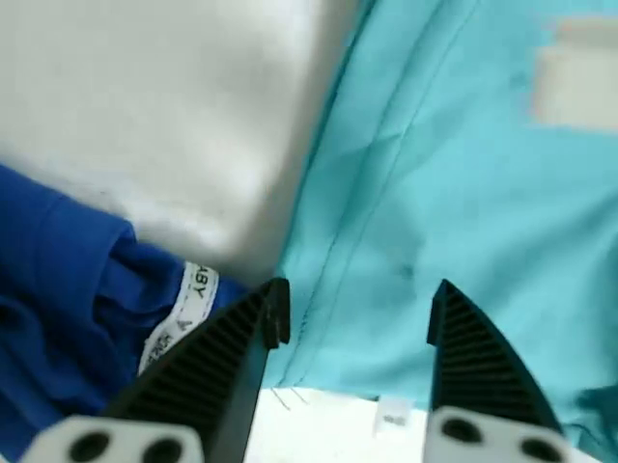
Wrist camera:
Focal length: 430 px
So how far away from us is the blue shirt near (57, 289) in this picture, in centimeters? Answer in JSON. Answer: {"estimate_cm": 13.0}
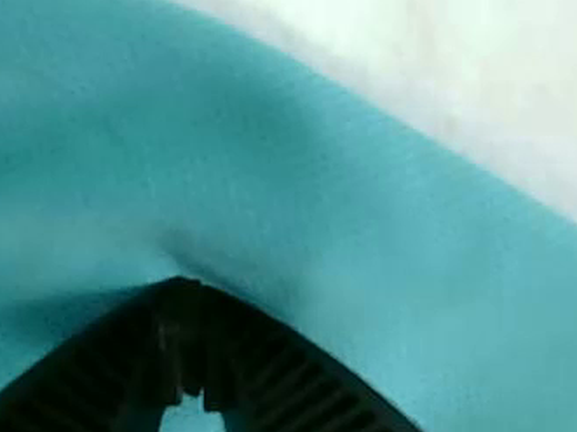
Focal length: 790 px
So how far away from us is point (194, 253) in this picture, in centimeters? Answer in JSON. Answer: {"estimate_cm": 13.7}
